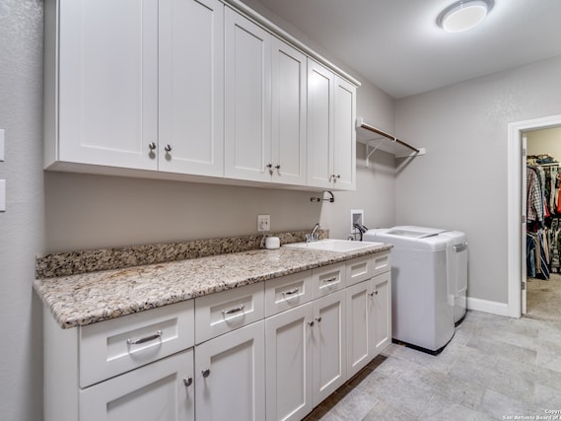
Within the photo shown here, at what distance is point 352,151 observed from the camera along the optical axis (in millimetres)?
2331

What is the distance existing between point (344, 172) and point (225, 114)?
118 cm

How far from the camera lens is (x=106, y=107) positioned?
1000 millimetres

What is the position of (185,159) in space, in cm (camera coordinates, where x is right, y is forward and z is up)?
(-42, 123, 23)

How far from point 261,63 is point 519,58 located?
2.75m

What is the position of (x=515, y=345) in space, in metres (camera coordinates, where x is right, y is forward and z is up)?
(1.94, 2.38, -1.12)

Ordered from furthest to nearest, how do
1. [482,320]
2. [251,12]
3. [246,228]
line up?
[482,320], [246,228], [251,12]

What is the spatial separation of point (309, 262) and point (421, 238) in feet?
4.79

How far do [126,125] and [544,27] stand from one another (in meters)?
3.13

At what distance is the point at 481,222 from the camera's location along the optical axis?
123 inches

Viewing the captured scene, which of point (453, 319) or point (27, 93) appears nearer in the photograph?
point (27, 93)

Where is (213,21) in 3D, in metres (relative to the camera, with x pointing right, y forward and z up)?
(-0.32, 1.32, 0.90)

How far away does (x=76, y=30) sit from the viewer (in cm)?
93

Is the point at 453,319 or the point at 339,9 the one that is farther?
the point at 453,319

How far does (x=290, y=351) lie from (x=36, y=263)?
44.4 inches

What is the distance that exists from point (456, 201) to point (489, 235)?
0.47 metres

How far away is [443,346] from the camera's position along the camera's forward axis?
233cm

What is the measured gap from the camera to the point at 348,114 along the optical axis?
2267 millimetres

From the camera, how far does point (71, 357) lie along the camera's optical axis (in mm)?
745

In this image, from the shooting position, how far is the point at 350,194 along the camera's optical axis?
2873mm

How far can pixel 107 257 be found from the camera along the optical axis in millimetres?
1229

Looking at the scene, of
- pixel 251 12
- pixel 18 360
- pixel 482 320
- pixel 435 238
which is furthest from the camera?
pixel 482 320

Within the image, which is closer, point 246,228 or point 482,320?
point 246,228
